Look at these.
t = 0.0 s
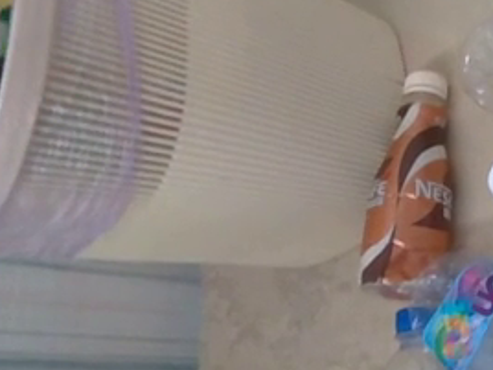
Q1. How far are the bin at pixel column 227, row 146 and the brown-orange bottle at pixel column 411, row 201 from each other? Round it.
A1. about 13 centimeters

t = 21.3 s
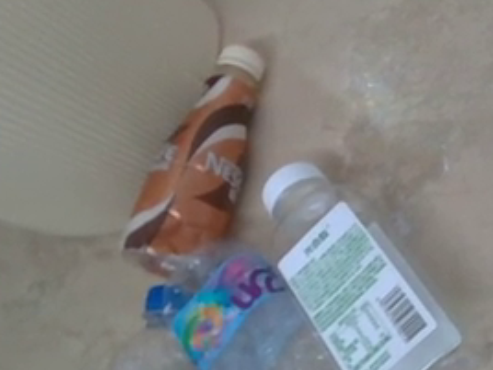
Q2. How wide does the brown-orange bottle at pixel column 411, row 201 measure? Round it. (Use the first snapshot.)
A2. about 5 centimeters

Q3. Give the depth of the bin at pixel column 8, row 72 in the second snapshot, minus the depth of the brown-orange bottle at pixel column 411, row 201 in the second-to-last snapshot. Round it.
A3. -9 centimeters

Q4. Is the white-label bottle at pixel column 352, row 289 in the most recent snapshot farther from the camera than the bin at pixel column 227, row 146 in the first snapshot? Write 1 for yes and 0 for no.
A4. 0

